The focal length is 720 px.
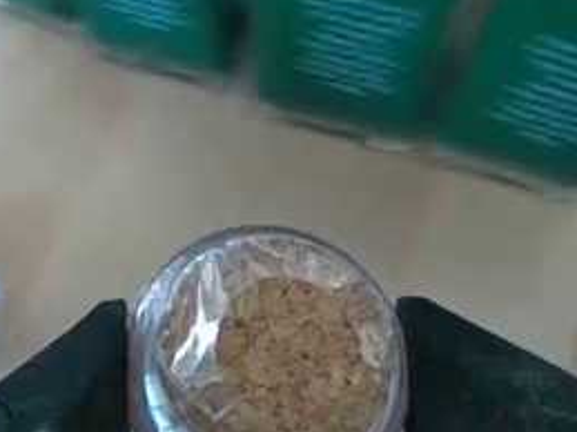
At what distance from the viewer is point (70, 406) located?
68mm

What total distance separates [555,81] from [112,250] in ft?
0.34

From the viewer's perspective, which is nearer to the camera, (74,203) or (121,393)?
(121,393)

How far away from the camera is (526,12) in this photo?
0.13 m

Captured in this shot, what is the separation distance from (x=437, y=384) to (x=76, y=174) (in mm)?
117

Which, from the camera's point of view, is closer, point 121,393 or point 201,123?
point 121,393

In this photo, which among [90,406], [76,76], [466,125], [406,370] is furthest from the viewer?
[76,76]

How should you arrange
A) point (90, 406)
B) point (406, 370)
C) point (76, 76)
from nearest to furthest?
point (90, 406), point (406, 370), point (76, 76)

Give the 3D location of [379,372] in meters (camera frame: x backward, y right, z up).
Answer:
(-0.086, 0.010, -0.018)

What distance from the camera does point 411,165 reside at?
0.607 feet

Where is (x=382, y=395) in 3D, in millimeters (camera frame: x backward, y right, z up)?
(-86, 10, -21)

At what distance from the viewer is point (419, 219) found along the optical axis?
180 mm

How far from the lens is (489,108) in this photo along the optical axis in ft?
0.52

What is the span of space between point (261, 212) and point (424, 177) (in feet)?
0.14

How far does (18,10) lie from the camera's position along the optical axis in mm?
192

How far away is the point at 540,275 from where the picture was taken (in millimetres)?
176

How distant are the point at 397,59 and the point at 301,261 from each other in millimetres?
75

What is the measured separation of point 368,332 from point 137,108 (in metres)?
0.12

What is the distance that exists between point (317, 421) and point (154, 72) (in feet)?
0.42

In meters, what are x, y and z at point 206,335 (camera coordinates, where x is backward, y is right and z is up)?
(-0.086, -0.010, -0.014)

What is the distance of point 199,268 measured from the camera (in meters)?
0.09

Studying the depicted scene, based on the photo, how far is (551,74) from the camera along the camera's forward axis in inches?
5.59

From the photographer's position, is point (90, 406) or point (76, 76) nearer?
point (90, 406)
